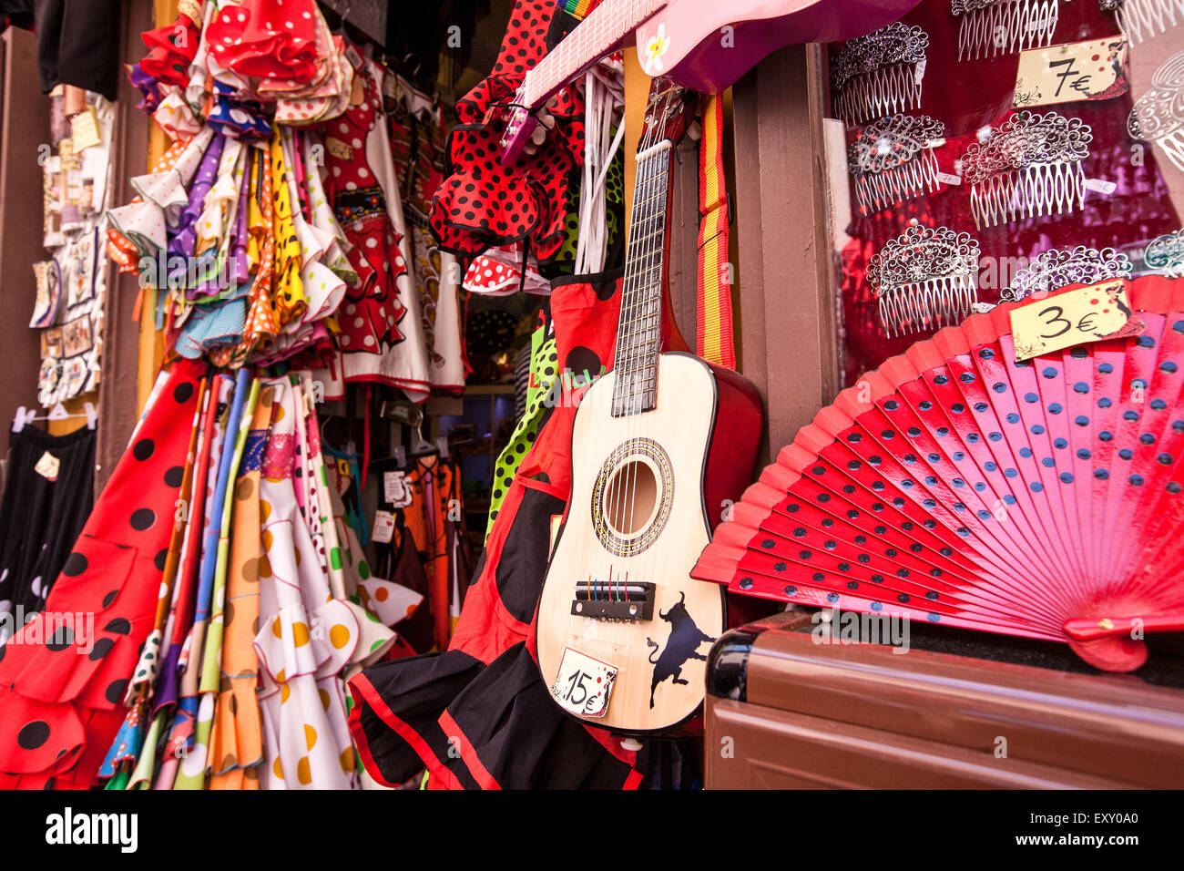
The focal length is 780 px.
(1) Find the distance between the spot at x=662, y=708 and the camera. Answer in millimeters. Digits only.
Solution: 649
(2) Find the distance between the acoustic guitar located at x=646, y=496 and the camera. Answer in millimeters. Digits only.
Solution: 786
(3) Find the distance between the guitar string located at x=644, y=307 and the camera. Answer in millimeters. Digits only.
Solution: 851
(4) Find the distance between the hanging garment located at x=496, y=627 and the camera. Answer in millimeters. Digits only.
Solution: 959
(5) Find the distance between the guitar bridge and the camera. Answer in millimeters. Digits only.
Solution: 706
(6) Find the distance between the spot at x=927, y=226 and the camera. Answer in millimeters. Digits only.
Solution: 830
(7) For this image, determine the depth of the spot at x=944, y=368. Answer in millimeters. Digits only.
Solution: 627
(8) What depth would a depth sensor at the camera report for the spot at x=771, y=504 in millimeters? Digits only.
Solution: 632
